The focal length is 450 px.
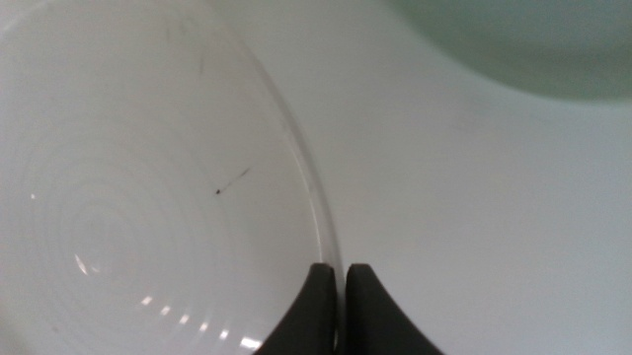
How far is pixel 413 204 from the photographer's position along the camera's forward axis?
0.625 feet

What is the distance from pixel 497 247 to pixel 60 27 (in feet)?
0.567

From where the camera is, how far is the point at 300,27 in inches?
7.38

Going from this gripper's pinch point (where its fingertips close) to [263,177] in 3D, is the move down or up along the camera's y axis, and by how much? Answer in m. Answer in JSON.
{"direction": "up", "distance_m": 0.033}

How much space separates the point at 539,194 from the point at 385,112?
71 millimetres

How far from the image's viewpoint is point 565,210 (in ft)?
0.601

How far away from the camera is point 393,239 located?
0.194m

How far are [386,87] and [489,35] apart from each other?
0.144 feet

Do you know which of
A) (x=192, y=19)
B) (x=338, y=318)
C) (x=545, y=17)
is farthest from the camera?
(x=192, y=19)

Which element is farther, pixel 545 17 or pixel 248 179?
pixel 545 17

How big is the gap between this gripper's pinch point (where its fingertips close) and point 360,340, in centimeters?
2.9

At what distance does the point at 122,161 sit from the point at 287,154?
80 millimetres

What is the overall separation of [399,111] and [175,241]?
4.12 inches

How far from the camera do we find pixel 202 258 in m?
0.130

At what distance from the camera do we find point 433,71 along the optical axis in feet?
0.596

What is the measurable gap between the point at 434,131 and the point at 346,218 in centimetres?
5.3

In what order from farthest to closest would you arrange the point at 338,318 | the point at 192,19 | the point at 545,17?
the point at 192,19, the point at 545,17, the point at 338,318

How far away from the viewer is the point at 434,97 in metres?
0.182

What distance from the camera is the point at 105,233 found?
13.5 centimetres

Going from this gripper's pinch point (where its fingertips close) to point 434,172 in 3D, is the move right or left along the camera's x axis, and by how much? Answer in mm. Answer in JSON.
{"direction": "right", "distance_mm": 45}

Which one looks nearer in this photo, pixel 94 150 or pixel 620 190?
pixel 94 150

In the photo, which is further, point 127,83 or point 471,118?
point 471,118

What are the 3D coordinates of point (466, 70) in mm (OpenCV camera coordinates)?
(63, -44, 180)

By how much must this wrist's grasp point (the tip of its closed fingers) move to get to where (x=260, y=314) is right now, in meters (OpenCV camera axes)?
(-0.022, 0.008, 0.013)

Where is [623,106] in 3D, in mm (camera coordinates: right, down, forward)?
(122, -29, 174)

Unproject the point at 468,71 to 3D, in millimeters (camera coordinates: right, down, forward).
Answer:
(64, -44, 180)

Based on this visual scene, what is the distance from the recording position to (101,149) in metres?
0.130
